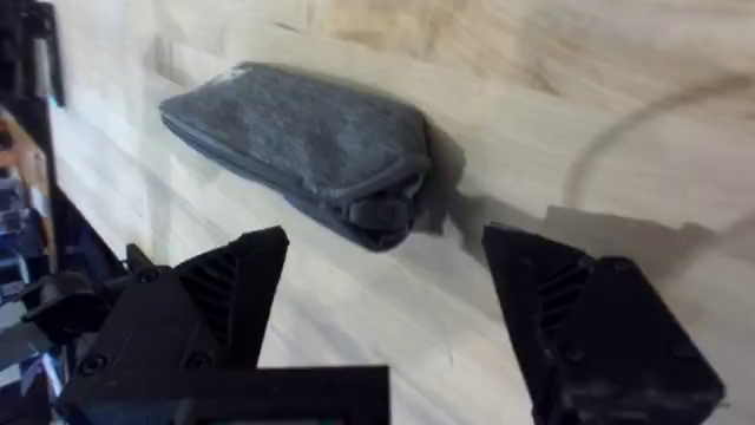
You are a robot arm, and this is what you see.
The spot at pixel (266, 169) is 80 millimetres above the tabletop.
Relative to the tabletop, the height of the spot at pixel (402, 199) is 42 millimetres.
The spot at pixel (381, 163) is 52 millimetres above the tabletop.
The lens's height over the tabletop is 229 millimetres.
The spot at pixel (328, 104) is 43 millimetres above the tabletop.
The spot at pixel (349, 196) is 66 millimetres above the tabletop.
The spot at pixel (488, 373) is 0 millimetres above the tabletop.
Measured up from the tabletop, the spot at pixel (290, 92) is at 48 millimetres.
